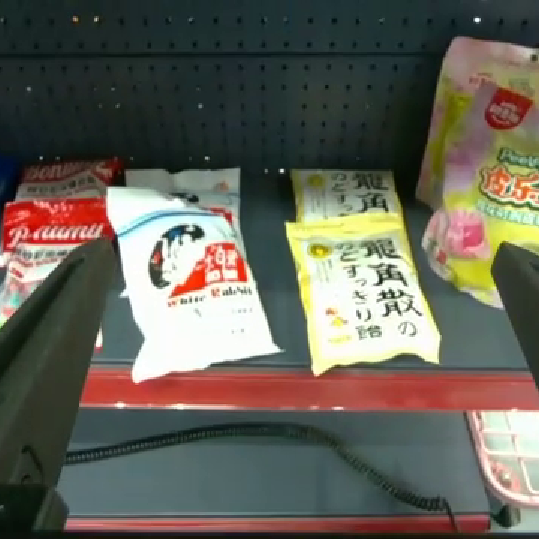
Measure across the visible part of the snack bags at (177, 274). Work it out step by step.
True size ≈ 11.5 cm
Edge pixels: (125, 285), (246, 260)
Apparent size = √((246 − 125)² + (285 − 260)²) = 124 px
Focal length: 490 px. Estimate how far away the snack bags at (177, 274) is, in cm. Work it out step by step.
Depth = focal length × true size ÷ apparent size = 490 × 11.5 ÷ 124 = 45.4 cm
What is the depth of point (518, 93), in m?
0.46
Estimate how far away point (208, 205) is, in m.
0.53
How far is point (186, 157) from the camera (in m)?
0.59
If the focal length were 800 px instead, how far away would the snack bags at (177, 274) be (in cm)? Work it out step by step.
Depth = focal length × true size ÷ apparent size = 800 × 11.5 ÷ 124 = 74.2 cm
